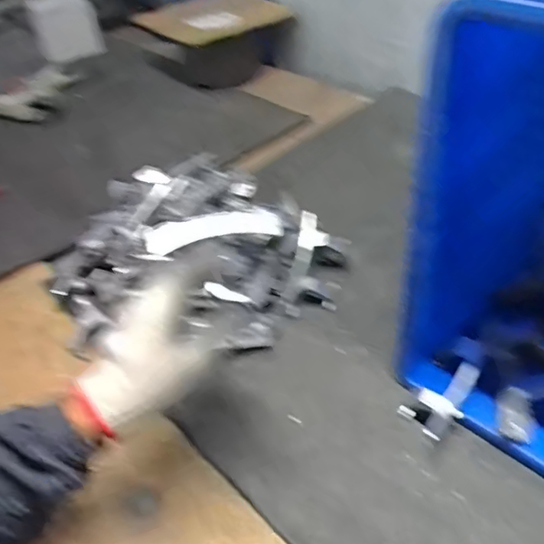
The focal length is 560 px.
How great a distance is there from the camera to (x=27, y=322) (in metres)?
0.775

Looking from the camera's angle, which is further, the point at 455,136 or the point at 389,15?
the point at 389,15

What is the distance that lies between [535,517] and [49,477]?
0.424 metres

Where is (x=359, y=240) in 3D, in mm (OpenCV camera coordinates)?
(125, -45, 794)

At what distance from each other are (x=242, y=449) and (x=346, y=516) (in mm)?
126

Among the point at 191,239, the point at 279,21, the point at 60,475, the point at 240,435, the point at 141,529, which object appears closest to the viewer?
the point at 60,475

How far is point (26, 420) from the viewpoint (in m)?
0.453

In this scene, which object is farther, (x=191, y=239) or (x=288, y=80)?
(x=288, y=80)

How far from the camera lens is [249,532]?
0.515 meters

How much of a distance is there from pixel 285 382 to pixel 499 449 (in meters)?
0.234

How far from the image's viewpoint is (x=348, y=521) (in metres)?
0.521

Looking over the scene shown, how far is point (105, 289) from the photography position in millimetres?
766

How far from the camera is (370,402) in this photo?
0.614 meters

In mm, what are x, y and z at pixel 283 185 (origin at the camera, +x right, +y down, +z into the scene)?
(20, -148, 953)

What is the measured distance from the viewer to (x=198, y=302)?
2.133ft

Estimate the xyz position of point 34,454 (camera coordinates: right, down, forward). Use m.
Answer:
(-0.188, 0.144, 0.441)

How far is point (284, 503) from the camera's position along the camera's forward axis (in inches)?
21.22

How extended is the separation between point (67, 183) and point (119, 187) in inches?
17.11

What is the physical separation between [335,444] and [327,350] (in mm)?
126

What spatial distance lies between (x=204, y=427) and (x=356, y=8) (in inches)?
35.96

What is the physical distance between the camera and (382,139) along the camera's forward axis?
0.962 meters

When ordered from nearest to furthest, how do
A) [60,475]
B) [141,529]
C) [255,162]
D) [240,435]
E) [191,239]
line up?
[60,475] → [141,529] → [240,435] → [191,239] → [255,162]

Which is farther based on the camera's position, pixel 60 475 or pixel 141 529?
pixel 141 529
